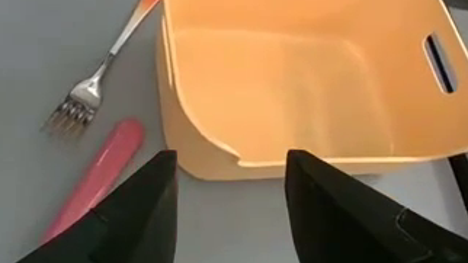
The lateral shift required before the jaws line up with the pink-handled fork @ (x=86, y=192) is 7.6 cm left.
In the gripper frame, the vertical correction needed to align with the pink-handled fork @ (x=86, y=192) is 9.0 cm down.
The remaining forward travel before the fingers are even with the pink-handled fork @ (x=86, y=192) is 13.8 cm.
